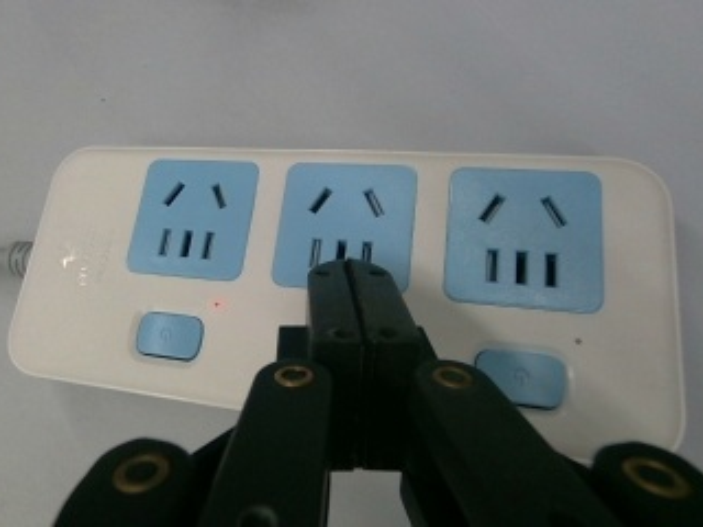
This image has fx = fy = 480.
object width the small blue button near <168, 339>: 11 mm
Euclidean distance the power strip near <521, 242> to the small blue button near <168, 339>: 90 mm
